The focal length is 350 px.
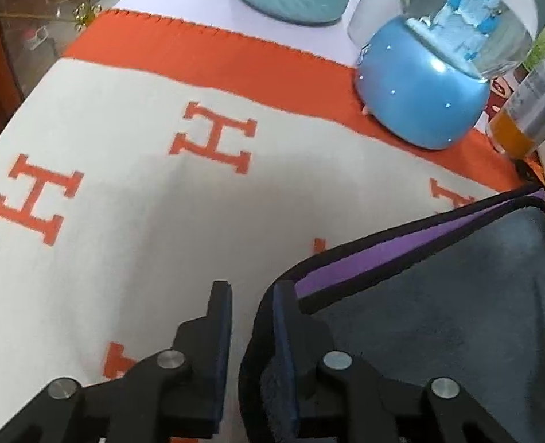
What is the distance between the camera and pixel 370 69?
0.22m

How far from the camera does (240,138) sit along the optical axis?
0.20 meters

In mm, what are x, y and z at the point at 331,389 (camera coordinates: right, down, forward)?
(14, 37, 72)

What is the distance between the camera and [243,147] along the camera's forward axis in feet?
0.66

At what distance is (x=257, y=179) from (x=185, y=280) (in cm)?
7.0

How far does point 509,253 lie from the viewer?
21.0 centimetres

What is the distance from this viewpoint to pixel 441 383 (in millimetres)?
67

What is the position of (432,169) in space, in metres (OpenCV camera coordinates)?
(0.118, -0.037, 0.239)

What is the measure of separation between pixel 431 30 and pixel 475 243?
14.0 centimetres

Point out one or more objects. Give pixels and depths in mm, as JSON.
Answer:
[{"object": "cream-and-orange blanket", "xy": [111, 159], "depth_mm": 175}]

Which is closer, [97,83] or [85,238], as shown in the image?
[85,238]

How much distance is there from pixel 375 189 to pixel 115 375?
0.581ft

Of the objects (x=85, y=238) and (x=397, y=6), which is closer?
(x=85, y=238)

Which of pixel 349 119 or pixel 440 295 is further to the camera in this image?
pixel 349 119

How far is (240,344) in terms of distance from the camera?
0.15 m

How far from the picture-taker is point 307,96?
9.27 inches

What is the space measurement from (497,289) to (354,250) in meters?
0.11

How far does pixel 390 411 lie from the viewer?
65mm
